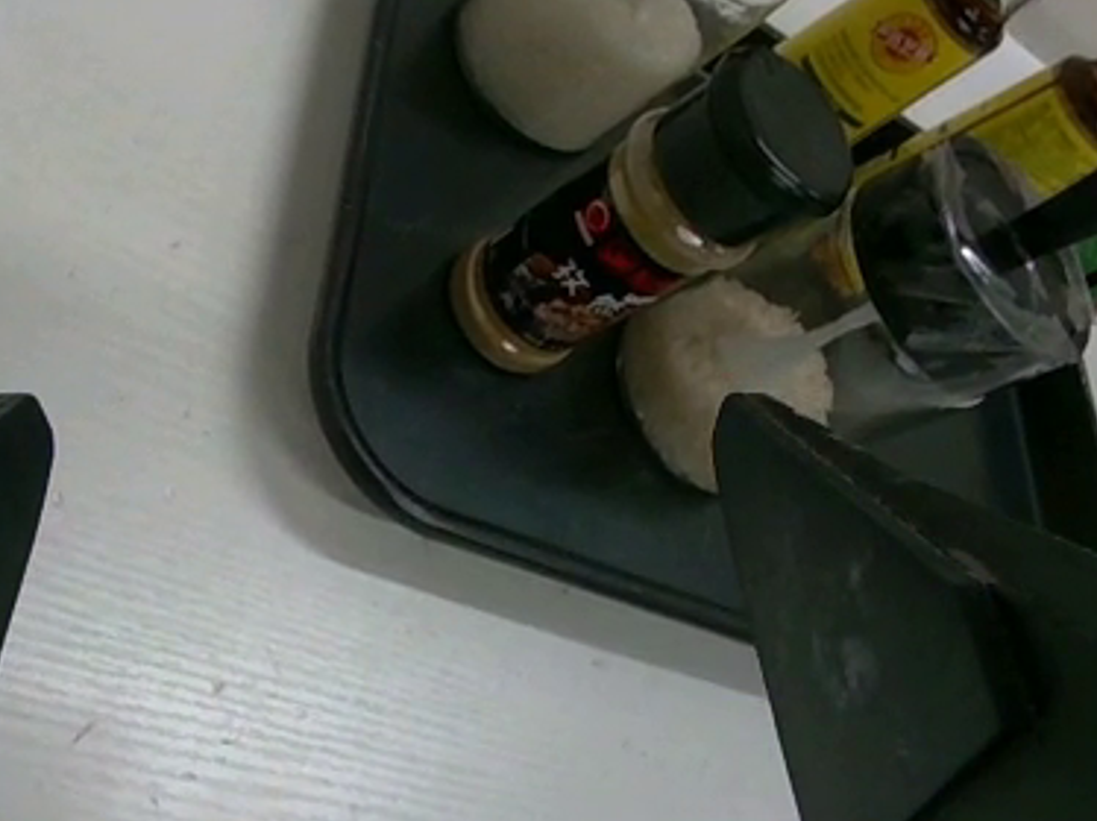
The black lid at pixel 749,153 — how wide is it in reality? To grasp the black lid at pixel 749,153, the gripper must open about 4.2 centimetres.
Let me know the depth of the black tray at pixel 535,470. The black tray at pixel 535,470 appears at a camera distance of 30.6 centimetres.
